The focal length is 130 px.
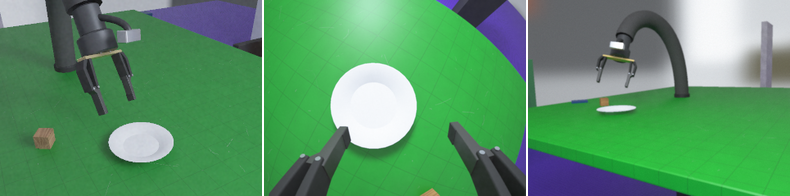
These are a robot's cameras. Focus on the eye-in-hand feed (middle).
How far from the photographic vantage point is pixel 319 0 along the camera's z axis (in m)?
0.255

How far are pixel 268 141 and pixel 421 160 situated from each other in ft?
1.059

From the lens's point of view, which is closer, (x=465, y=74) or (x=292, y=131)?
(x=292, y=131)

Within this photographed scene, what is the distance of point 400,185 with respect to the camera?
0.221 meters

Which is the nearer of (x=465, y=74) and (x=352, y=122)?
(x=352, y=122)

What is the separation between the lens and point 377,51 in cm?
25.7

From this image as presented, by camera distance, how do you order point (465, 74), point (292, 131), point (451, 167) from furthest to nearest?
point (465, 74) → point (451, 167) → point (292, 131)

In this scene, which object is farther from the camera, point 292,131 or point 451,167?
point 451,167

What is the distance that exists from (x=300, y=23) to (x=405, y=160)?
0.392m

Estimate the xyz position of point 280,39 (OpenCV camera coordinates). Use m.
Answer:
(-0.278, -0.143, 0.221)

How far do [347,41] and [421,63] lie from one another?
0.527 feet

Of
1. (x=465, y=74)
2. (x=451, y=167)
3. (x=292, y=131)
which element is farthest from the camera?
(x=465, y=74)

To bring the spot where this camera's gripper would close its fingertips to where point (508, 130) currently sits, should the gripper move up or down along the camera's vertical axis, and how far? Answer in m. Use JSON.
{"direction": "down", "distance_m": 0.063}

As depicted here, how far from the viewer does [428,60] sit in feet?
0.902

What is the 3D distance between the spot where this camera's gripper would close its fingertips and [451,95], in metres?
0.186

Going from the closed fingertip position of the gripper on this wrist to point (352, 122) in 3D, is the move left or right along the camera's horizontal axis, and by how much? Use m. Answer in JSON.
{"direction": "left", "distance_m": 0.077}

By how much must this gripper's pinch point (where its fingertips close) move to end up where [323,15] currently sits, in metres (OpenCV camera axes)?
(-0.175, -0.234, 0.118)

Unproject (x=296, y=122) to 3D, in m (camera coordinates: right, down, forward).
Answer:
(-0.186, 0.045, 0.206)

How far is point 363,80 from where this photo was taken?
0.771ft

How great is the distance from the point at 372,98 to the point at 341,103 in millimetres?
57

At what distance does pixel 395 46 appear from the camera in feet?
0.873

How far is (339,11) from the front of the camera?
0.849 ft

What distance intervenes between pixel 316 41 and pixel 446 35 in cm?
30.7

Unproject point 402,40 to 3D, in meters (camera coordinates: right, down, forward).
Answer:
(0.015, -0.123, 0.272)

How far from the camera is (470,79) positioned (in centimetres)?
28.9

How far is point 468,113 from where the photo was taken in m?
0.273

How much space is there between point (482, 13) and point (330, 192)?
125.6 cm
